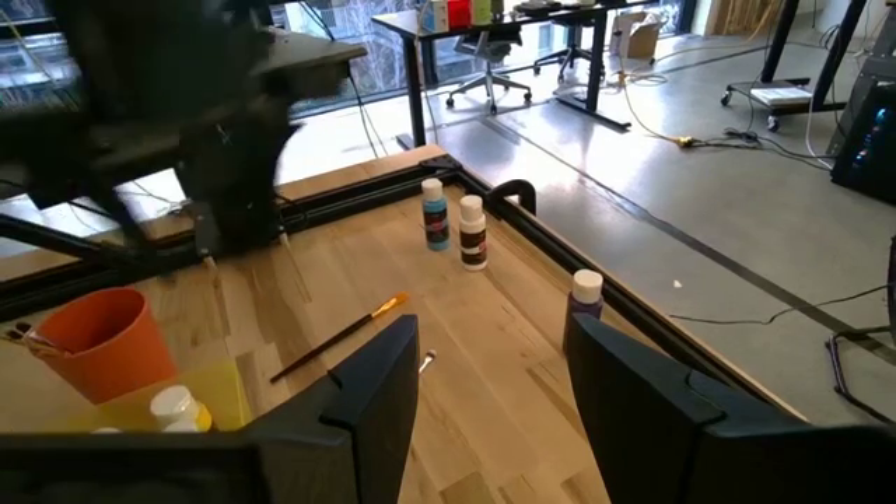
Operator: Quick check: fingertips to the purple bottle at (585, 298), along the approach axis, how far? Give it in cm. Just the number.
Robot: 28.9
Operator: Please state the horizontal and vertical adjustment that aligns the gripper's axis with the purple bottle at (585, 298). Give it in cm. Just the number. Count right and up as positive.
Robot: [+11.0, -13.7]
